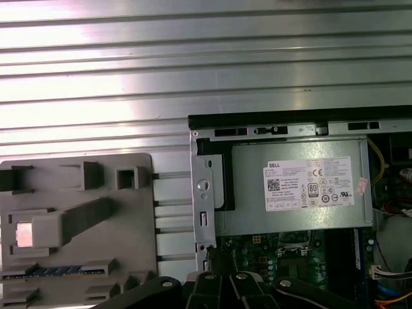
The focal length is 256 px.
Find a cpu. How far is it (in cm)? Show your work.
Location: (24, 234)
Edges: (24, 221), (24, 246)
Apparent span = 246 − 221 = 25 px
Real span ≈ 3.5 cm
Depth = focal length × real span ÷ apparent span = 256 × 3.5 ÷ 25 = 35.8 cm
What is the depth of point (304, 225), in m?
0.217
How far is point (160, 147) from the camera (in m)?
0.376
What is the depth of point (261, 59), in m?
0.385
